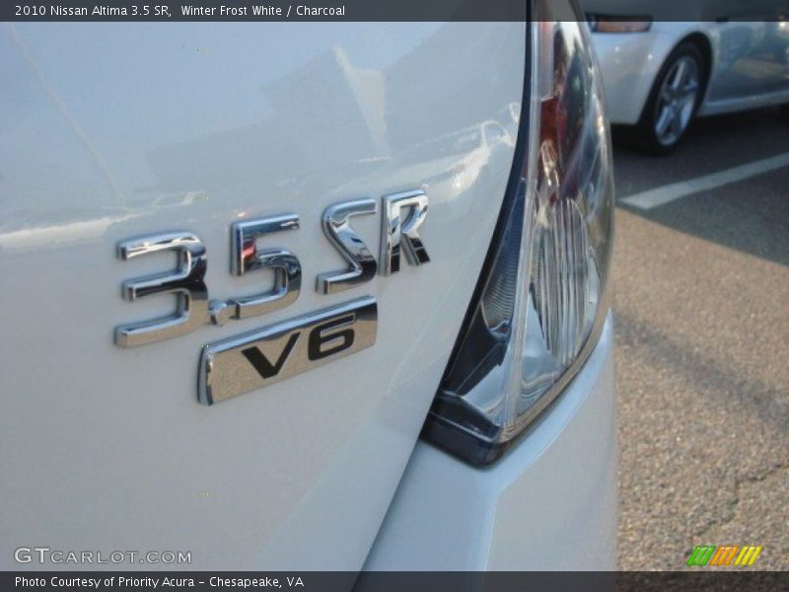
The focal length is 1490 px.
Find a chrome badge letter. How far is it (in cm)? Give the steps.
Position in the image: (402, 231)
Endpoints: (395, 272), (408, 191)
Apparent size = sqrt((408 - 395)**2 + (272 - 191)**2) = 82 px
True size ~ 3.8 cm
Depth = focal length * true size / apparent size = 1490 * 3.8 / 82 = 69.0 cm
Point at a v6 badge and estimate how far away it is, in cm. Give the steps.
Position in the image: (285, 350)
Endpoints: (198, 382), (376, 315)
Apparent size = sqrt((376 - 198)**2 + (382 - 315)**2) = 190 px
True size ~ 8.4 cm
Depth = focal length * true size / apparent size = 1490 * 8.4 / 190 = 65.9 cm
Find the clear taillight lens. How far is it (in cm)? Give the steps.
Position in the image: (537, 257)
Endpoints: (486, 462), (585, 24)
Apparent size = sqrt((585 - 486)**2 + (462 - 24)**2) = 449 px
True size ~ 23.7 cm
Depth = focal length * true size / apparent size = 1490 * 23.7 / 449 = 78.6 cm
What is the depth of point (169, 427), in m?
0.63
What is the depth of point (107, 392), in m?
0.61
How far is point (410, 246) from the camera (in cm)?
70.6
